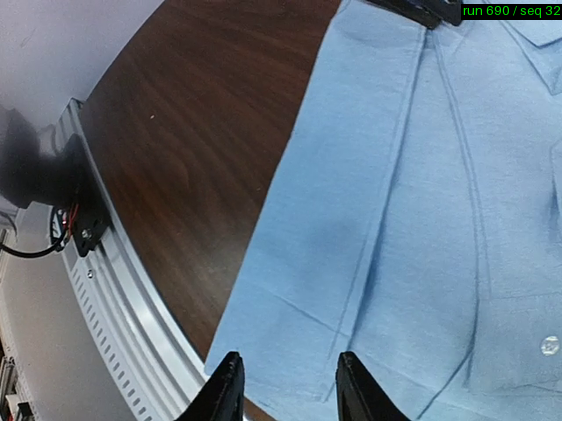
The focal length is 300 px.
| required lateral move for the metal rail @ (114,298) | left |
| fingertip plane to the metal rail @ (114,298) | 0.144m |
